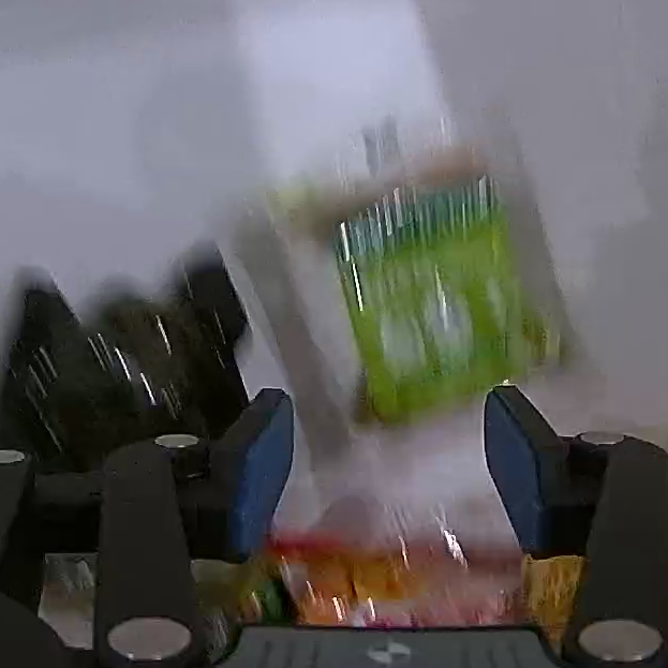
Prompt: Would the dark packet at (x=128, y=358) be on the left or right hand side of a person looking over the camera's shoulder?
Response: left

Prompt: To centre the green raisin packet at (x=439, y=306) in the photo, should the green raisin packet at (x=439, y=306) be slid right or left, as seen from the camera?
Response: left

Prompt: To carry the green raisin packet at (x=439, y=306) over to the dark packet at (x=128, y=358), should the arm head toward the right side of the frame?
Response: no

